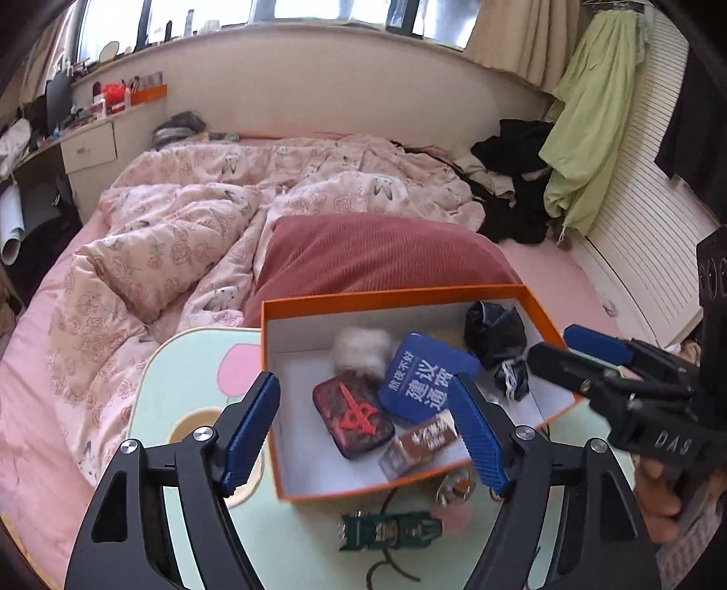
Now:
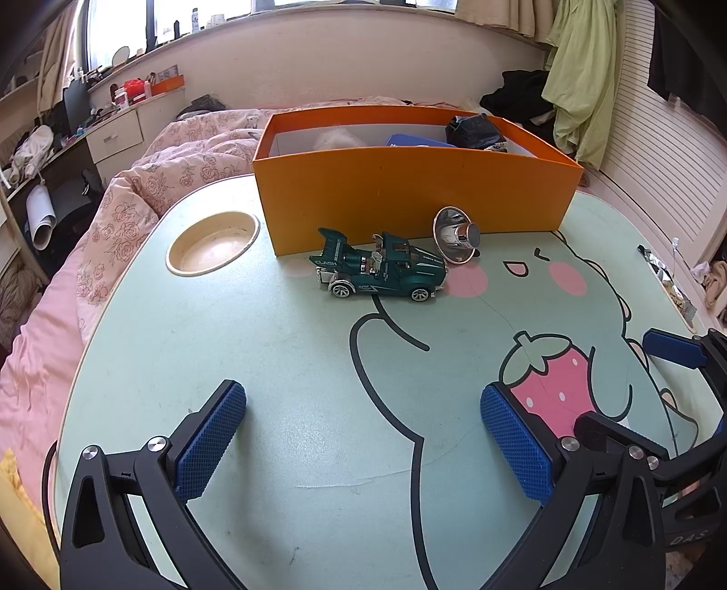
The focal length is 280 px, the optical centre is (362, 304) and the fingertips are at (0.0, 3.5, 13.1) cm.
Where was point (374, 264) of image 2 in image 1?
[387, 531]
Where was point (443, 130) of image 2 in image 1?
[462, 312]
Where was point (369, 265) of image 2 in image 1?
[382, 531]
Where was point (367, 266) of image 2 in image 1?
[380, 532]
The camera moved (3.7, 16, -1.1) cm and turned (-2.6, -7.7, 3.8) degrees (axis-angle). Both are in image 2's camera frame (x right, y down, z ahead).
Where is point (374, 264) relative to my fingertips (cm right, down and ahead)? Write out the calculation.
Match in image 1: (387, 531)
Lens distortion: too large to triangulate
Estimated depth ≈ 14.0 cm
Right of the camera = (x - centre x) × depth / focal length = (374 - 362) × 14.0 / 280 = 0.6 cm
Down from the camera = (y - centre y) × depth / focal length = (264 - 304) × 14.0 / 280 = -2.0 cm
From the fingertips = (right, down, depth) - fingertips = (0.6, -2.0, 14.0) - (0.0, 3.5, 13.1) = (0.6, -5.5, 0.9) cm
Between the fingers? no
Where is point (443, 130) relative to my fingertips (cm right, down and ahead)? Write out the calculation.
Match in image 1: (462, 312)
Lens distortion: too large to triangulate
Estimated depth ≈ 23.1 cm
Right of the camera ≈ 8.1 cm
Down from the camera ≈ -17.3 cm
From the fingertips = (right, down, depth) - fingertips = (8.1, -17.3, 23.1) - (0.0, 3.5, 13.1) = (8.1, -20.8, 10.0) cm
Between the fingers? no
